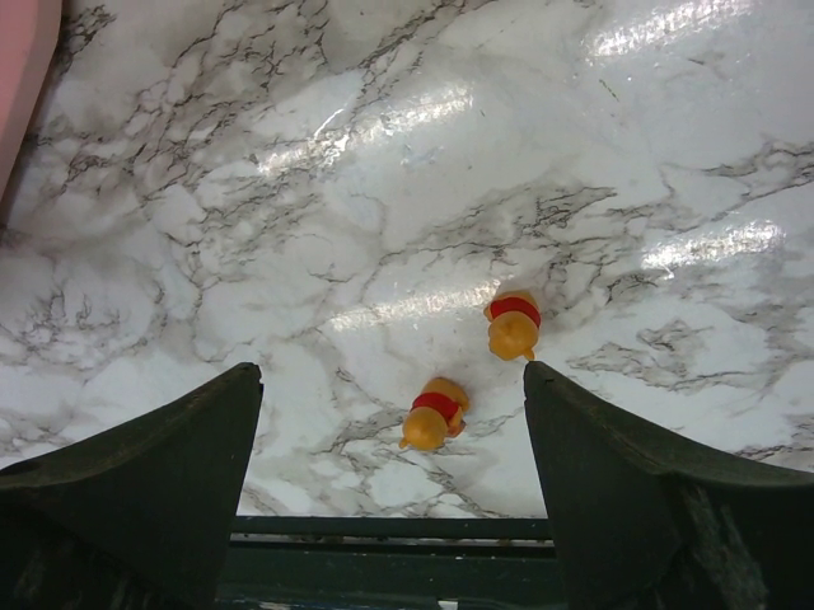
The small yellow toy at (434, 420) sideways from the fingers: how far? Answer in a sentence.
To be in line with the small yellow toy at (434, 420), the fingertips should slide 2 centimetres to the right.
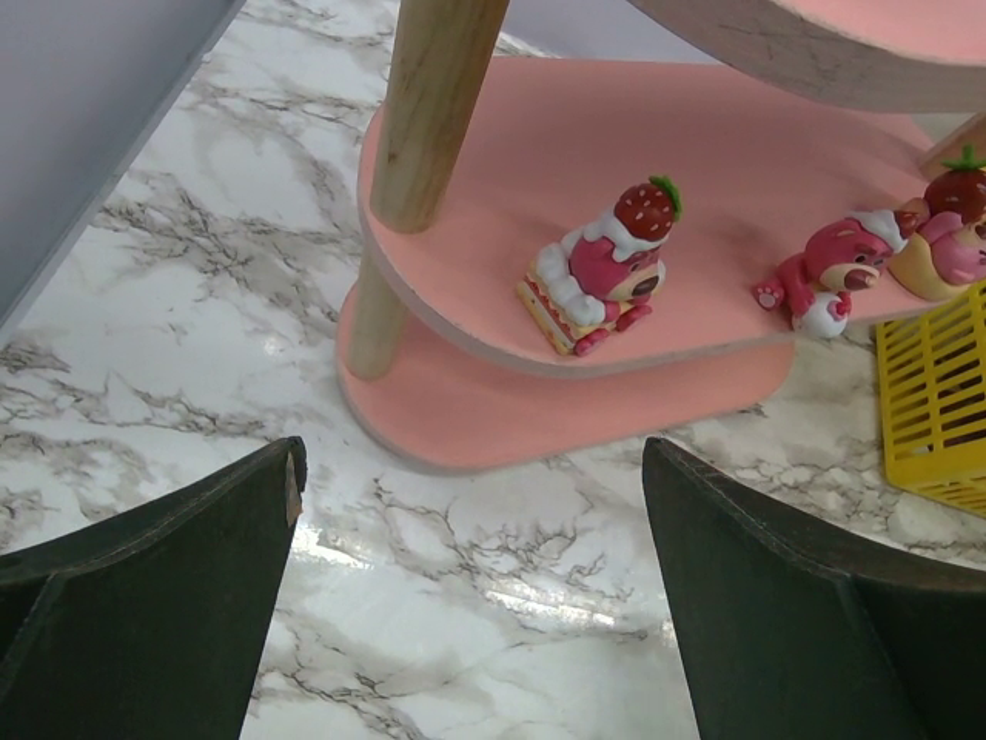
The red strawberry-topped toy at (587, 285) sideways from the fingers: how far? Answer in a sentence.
To be in line with the red strawberry-topped toy at (587, 285), the fingertips should slide 4 centimetres to the right.
